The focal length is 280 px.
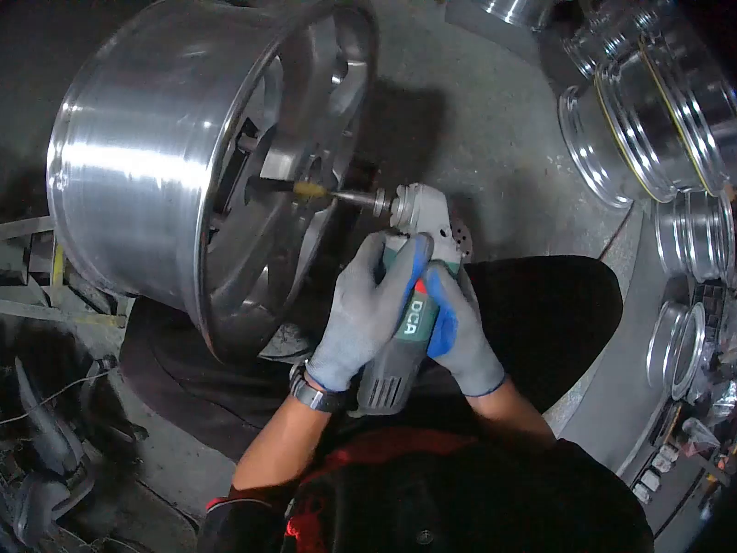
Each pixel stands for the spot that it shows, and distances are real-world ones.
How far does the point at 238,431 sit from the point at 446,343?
0.935 ft

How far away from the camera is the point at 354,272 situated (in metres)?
0.28

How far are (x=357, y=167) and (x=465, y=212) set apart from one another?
313 millimetres

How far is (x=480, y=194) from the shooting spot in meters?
0.72

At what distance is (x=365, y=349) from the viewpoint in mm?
251

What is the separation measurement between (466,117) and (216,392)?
0.88m

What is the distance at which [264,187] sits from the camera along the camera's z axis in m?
0.27

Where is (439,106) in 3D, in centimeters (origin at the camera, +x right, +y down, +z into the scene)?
(21.8, -49.7, 70.1)

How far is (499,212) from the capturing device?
2.379ft

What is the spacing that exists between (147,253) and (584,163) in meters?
1.14

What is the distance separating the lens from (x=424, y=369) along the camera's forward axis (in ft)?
1.30

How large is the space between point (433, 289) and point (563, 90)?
107.2 centimetres

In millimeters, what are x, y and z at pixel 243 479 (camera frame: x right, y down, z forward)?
(-146, 247, 252)

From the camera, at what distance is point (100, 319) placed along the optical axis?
656 millimetres

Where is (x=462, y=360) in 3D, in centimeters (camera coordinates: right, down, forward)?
(10.4, 9.1, 28.8)

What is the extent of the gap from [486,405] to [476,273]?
25.2 centimetres

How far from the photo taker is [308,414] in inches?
10.35

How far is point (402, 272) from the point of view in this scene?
242 millimetres
